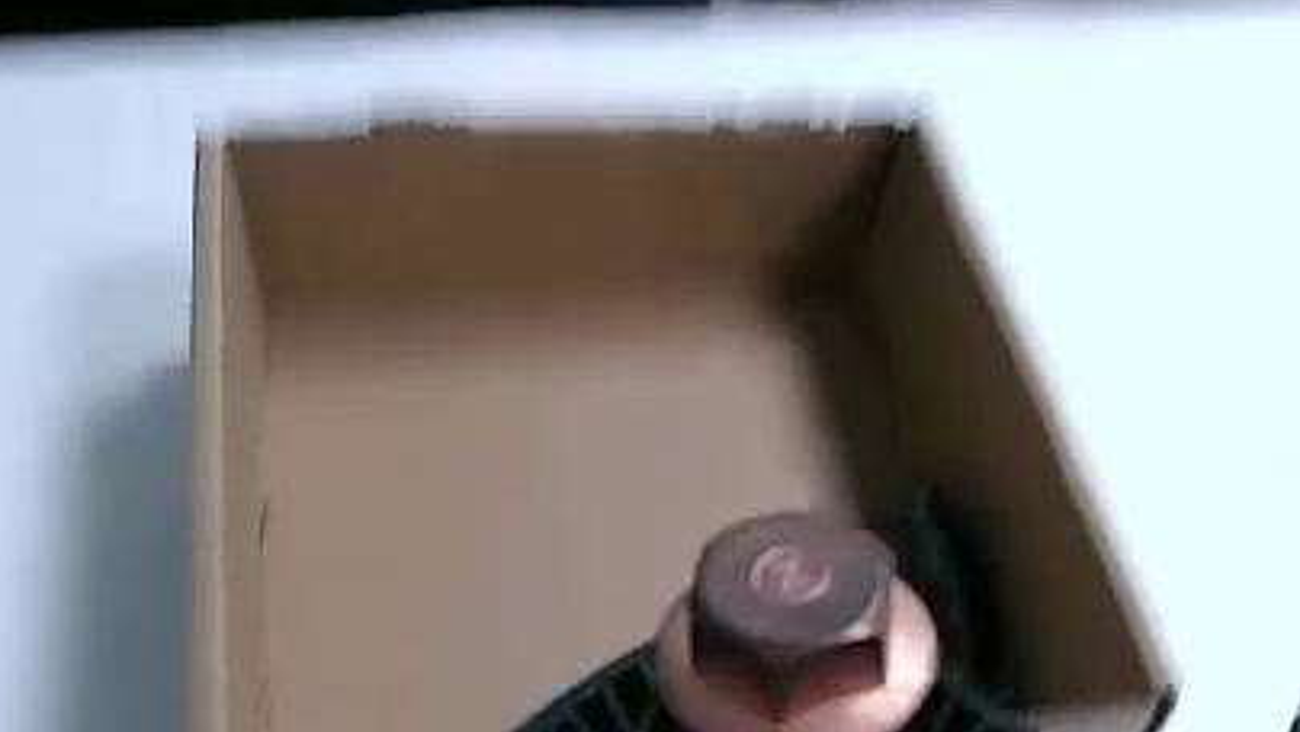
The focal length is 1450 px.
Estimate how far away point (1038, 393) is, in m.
0.267
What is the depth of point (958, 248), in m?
0.294
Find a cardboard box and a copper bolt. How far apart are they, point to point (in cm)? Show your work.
Cardboard box: pixel (508, 361), depth ≈ 31.0 cm
Copper bolt: pixel (800, 653), depth ≈ 10.8 cm
Offset in the image plane ≈ 7.2 cm
Depth offset = 31.0 − 10.8 = 20.2 cm
Total distance = √(offset in the image plane² + depth offset²) = √(7.2² + 20.2²) = 21.4 cm
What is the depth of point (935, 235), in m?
0.302
